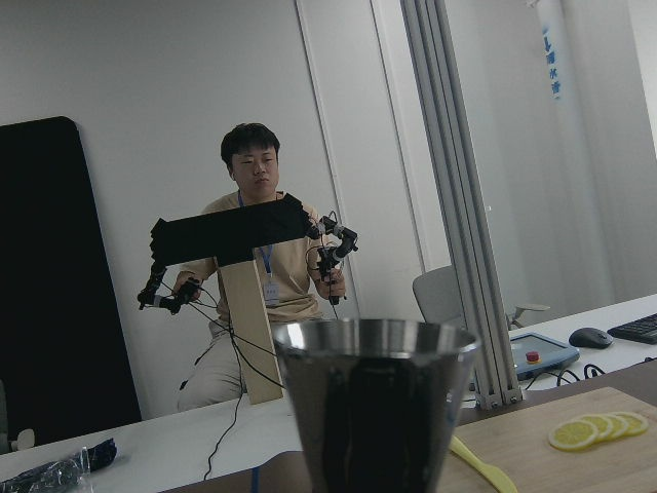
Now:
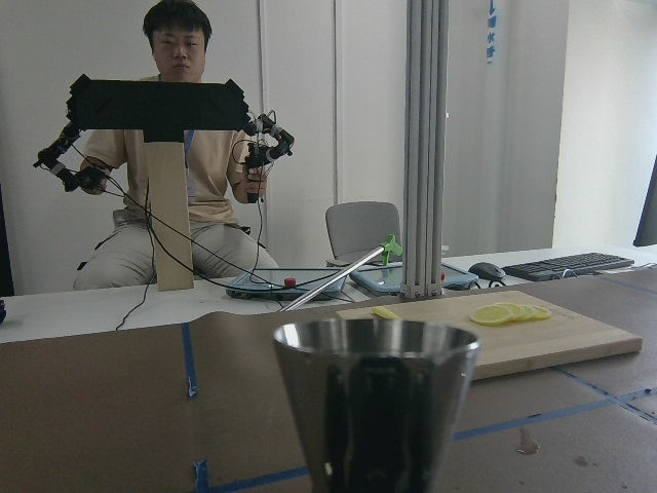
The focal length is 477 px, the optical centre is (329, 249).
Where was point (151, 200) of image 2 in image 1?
[232, 320]
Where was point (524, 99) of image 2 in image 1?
[605, 126]
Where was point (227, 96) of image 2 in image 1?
[286, 209]
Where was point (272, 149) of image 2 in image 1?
[338, 249]
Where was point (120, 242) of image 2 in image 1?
[215, 357]
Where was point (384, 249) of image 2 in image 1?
hidden
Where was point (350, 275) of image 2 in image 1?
hidden
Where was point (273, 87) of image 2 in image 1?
[342, 171]
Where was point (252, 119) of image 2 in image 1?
[314, 224]
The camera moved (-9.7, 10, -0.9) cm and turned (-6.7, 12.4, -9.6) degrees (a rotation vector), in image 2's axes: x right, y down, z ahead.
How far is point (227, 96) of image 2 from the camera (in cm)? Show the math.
Same point in image 1: (286, 209)
Lens distortion: small
With the camera's turn undone = (286, 209) rotated by (6.7, -12.4, 9.6) degrees = (189, 133)
Shift in x = 189 − 227 = -38 px
Pixels from centre = 189 − 329 = -140 px
Depth = (focal length × move right − pixels from centre × move ahead) ÷ shift = (477 × (-9.7) − (-140) × (-0.9)) ÷ (-38) = (-4626.9 − 126) ÷ (-38) = -4752.9 ÷ (-38) = 125.1 cm
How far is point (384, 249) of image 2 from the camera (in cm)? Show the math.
Same point in image 1: hidden, so can't triangulate
Estimated depth ≈ 138.9 cm
